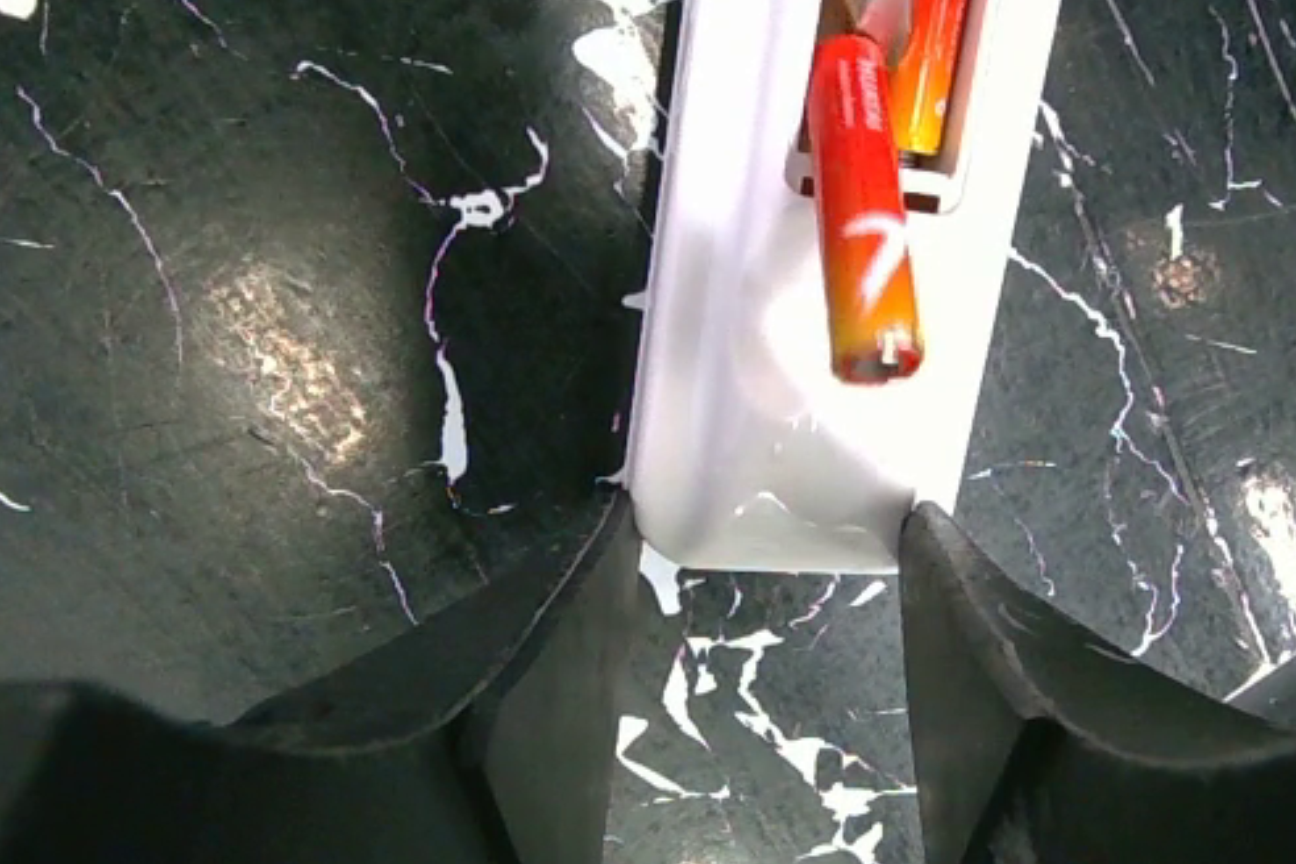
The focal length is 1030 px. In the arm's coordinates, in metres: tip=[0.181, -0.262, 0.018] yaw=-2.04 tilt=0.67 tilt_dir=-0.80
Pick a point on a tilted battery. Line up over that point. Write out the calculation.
Tilted battery: at (865, 225)
Going straight down, the gripper lands at: (762, 524)
Offset right in the image ≈ 0.003 m
Offset up in the image ≈ 0.045 m
Image right, in the arm's axes = (cos(yaw), sin(yaw)) = (cos(-2.04), sin(-2.04)) = (-0.452, -0.892)
Image up, in the arm's axes = (-sin(yaw), cos(yaw)) = (0.892, -0.452)
Move = offset right * image right + offset up * image up = 0.003 * (-0.452, -0.892) + 0.045 * (0.892, -0.452) = (0.039, -0.023) m
Goal = tip + move = (0.181, -0.262) + (0.039, -0.023) = (0.220, -0.285) m
Distance to move = sqrt(0.039^2 + (-0.023)^2) = 0.045 m
Lined up already (within 0.02 m)? 0.045 >= 0.02, so no
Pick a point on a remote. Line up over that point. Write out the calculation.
Remote: at (733, 356)
Going straight down, the gripper lands at: (762, 524)
Offset right in the image ≈ -0.006 m
Offset up in the image ≈ 0.025 m
Image right, in the arm's axes = (cos(yaw), sin(yaw)) = (cos(-2.04), sin(-2.04)) = (-0.452, -0.892)
Image up, in the arm's axes = (-sin(yaw), cos(yaw)) = (0.892, -0.452)
Move = offset right * image right + offset up * image up = -0.006 * (-0.452, -0.892) + 0.025 * (0.892, -0.452) = (0.025, -0.006) m
Goal = tip + move = (0.181, -0.262) + (0.025, -0.006) = (0.206, -0.268) m
Distance to move = sqrt(0.025^2 + (-0.006)^2) = 0.026 m
Lined up already (within 0.02 m)? 0.026 >= 0.02, so no
